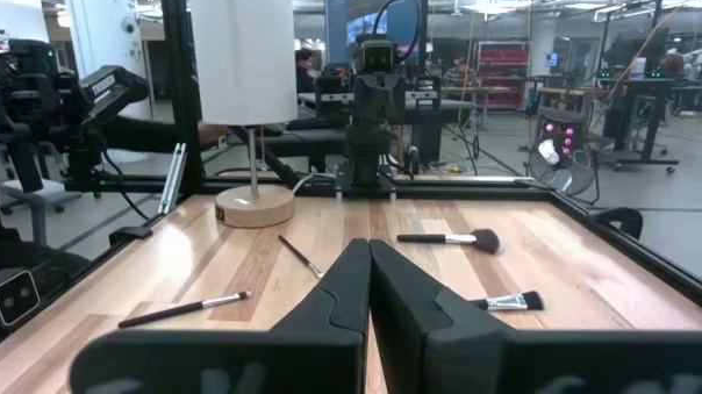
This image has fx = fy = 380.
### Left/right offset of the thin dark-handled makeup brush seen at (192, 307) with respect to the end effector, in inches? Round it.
Estimate: 6 in to the left.

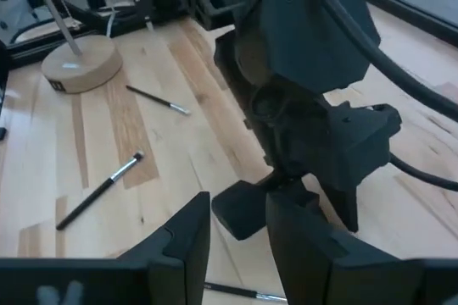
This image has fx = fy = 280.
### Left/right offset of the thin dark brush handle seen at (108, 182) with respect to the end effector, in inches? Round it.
Estimate: 6 in to the left.

